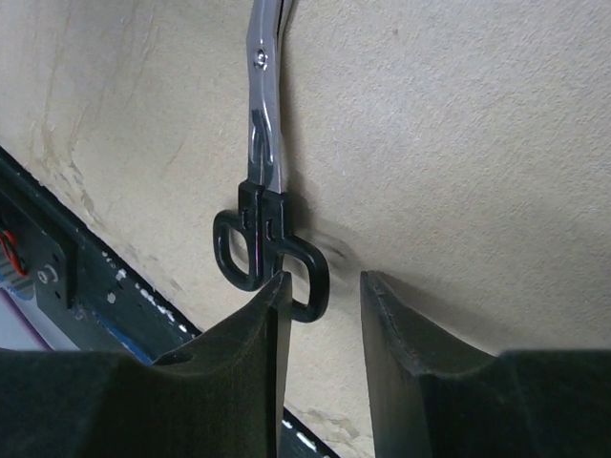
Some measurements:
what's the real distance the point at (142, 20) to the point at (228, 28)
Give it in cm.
~4.4 centimetres
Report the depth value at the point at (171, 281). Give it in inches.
Maybe 9.2 inches.
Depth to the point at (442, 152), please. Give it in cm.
It's 11.7 centimetres away.
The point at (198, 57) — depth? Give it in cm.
Roughly 15.5 centimetres.
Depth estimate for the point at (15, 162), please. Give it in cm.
Looks like 28.6 centimetres.
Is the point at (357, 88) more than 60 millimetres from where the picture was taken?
Yes
